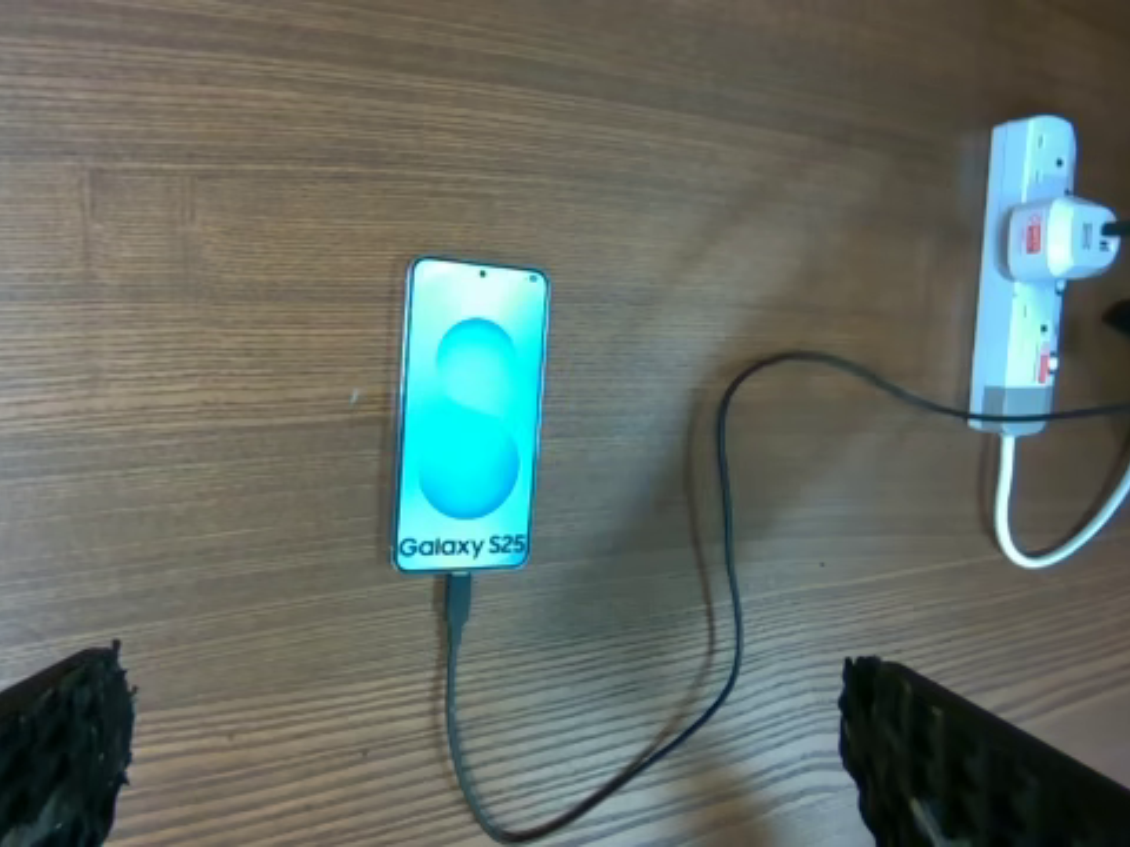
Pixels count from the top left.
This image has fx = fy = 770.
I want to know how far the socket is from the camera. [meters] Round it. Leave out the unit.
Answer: 0.50
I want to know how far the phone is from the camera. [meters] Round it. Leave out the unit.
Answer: 0.35
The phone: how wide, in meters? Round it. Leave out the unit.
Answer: 0.07
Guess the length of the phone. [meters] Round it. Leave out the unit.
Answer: 0.14
